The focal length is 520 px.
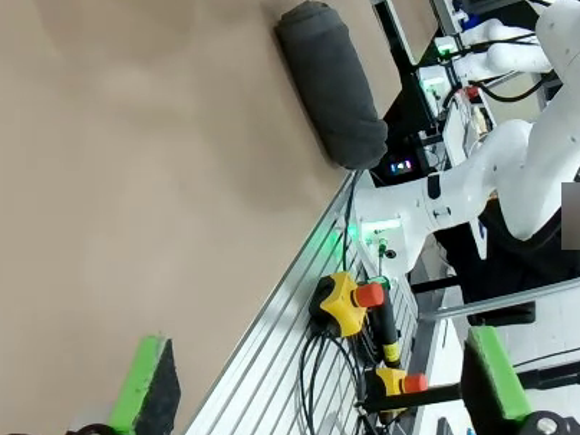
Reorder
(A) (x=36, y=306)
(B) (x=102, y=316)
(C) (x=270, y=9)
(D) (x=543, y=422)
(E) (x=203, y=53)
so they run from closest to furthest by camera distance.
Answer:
(D) (x=543, y=422), (A) (x=36, y=306), (B) (x=102, y=316), (E) (x=203, y=53), (C) (x=270, y=9)

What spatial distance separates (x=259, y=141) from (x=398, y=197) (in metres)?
0.587

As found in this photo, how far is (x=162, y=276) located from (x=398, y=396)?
53.5 cm

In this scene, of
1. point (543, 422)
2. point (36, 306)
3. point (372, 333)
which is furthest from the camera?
point (372, 333)

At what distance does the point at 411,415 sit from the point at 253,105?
2.517ft

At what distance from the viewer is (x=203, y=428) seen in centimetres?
53.4

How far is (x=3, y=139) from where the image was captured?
254 mm

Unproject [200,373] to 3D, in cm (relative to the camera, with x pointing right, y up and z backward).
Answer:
(-6.3, -10.9, -34.9)

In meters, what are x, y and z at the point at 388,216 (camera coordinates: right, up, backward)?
(0.193, 0.002, -1.011)

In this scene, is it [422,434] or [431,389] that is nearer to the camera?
[431,389]

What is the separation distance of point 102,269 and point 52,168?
0.067 meters

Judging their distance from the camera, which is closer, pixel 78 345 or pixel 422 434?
pixel 78 345

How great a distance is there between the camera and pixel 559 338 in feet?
8.565

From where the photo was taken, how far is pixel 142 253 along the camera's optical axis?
33.2 cm

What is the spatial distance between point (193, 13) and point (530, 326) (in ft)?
9.531

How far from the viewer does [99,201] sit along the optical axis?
1.015ft

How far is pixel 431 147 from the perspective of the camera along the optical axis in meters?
2.086

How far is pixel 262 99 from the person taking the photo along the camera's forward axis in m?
0.522

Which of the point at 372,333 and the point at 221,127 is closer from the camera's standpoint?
the point at 221,127

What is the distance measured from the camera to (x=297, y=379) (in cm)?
72.4

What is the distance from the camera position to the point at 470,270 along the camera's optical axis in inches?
84.58

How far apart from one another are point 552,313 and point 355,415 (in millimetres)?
2449

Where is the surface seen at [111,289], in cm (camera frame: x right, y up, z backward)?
(-10.8, -4.4, -30.1)
